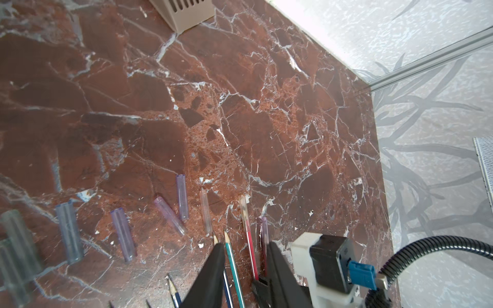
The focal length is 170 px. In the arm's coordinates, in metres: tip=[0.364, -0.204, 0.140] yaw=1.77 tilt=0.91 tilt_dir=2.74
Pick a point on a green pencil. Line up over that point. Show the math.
Green pencil: at (226, 238)
Spot straight below the gripper: (180, 224)
Offset right in the picture ≈ 0.059 m
Offset up in the picture ≈ -0.020 m
Picture right, in the arm's axes = (cos(yaw), sin(yaw)) = (cos(1.77), sin(1.77)) = (-0.198, 0.980)
Picture up, in the arm's axes = (-sin(yaw), cos(yaw)) = (-0.980, -0.198)
Move = offset right × picture right + offset up × picture up = 0.059 × (-0.198, 0.980) + (-0.020) × (-0.980, -0.198) = (0.008, 0.062) m
Target = tip + move = (0.364, -0.204) + (0.008, 0.062) = (0.372, -0.142) m
Length of the move = √(0.008² + 0.062²) = 0.063 m
Already lined up (within 0.02 m)? 0.063 ≥ 0.02, so no
